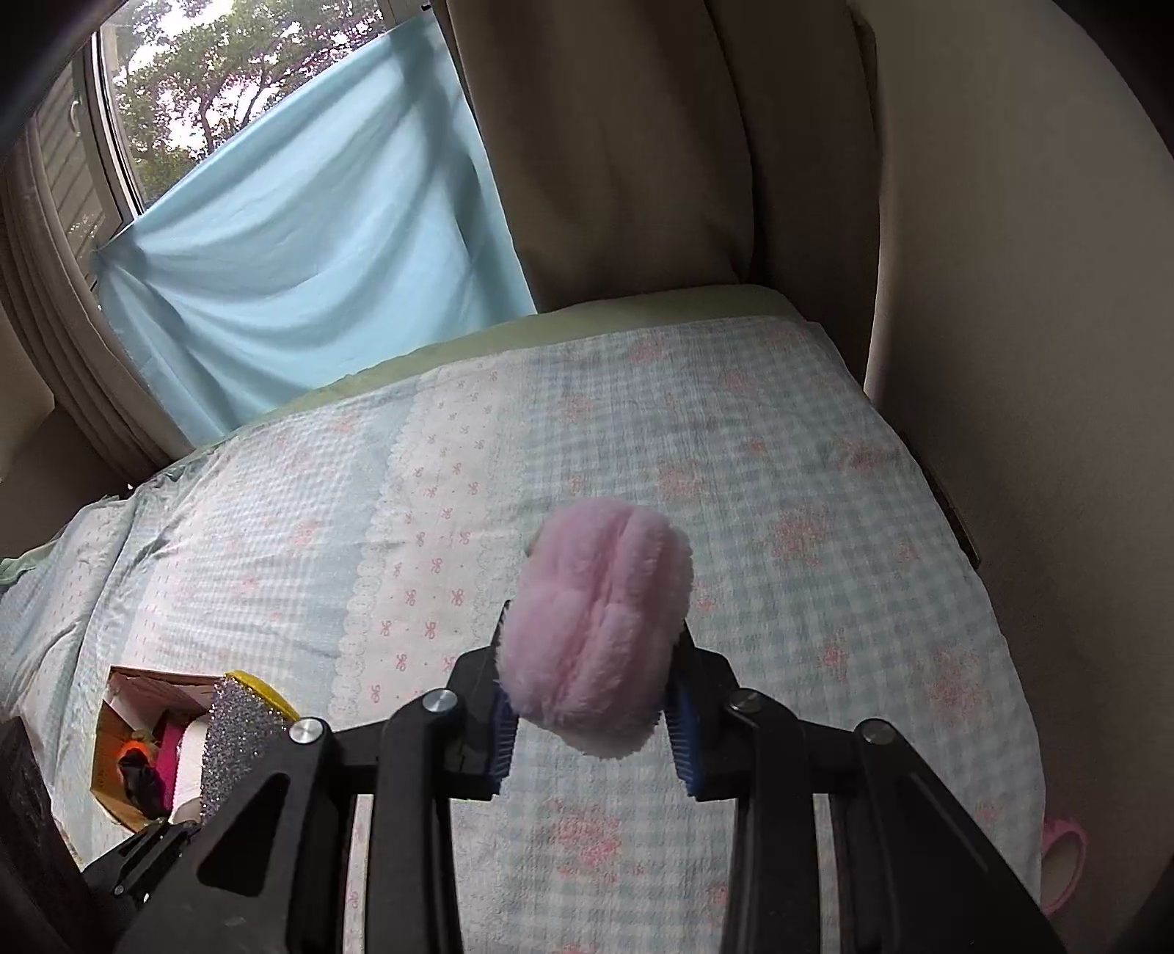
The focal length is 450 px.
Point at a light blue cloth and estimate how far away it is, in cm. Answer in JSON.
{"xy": [309, 250], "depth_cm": 72.0}
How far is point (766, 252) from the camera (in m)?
0.569
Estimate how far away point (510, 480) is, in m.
0.435
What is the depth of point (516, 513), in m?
0.408
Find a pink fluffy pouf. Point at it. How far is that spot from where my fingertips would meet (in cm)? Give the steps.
Where the fingertips would meet: at (593, 626), depth ≈ 12.9 cm
Pink fluffy pouf: at (599, 632), depth ≈ 8.8 cm
Ahead = object depth - fingertip depth = 8.8 - 12.9 = -4.1 cm
Right of the fingertips ≈ 0.1 cm
Down from the fingertips ≈ -1.0 cm
Distance = sqrt(ahead^2 + right^2 + down^2) = sqrt((-4.1)^2 + 0.1^2 + (-1.0)^2) = 4.2 cm
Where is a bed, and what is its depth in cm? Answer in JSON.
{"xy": [808, 478], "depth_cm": 34.8}
